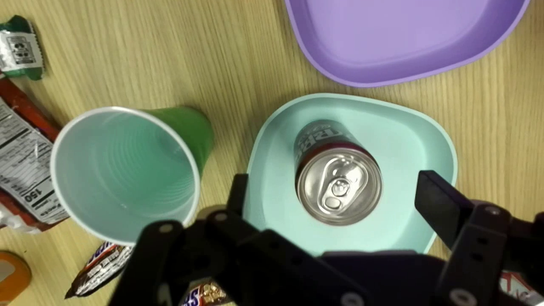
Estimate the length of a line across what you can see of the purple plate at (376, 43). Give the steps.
True size ≈ 15.7 cm
Edge pixels: (298, 43), (499, 43)
Size in pixels = 499 - 298 = 201 px
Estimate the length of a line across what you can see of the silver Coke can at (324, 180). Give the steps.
True size ≈ 5.3 cm
Edge pixels: (301, 203), (362, 146)
Size in pixels = √((362 - 301)² + (203 - 146)²) = 83 px
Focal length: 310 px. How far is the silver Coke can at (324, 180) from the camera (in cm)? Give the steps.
Depth = focal length · true size / size in pixels = 310 · 5.3 / 83 = 19.8 cm
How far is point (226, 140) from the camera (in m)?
0.30
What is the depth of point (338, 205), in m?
0.20
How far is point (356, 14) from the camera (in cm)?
26.7
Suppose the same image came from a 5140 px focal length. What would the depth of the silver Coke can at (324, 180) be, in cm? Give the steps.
Depth = focal length · true size / size in pixels = 5140 · 5.3 / 83 = 328.2 cm
